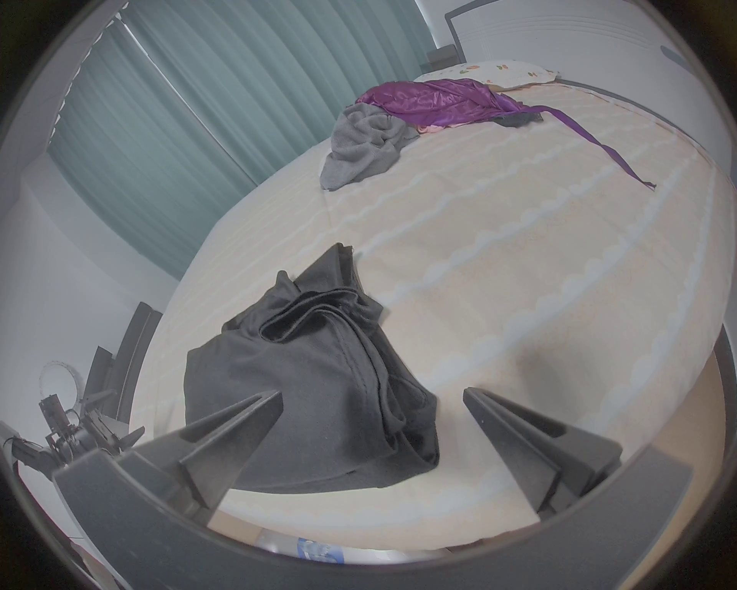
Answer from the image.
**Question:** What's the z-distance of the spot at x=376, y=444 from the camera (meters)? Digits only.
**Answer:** 0.10

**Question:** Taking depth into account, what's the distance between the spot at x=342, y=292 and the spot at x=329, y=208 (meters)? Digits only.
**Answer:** 0.22

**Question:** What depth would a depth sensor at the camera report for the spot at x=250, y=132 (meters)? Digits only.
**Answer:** 1.04

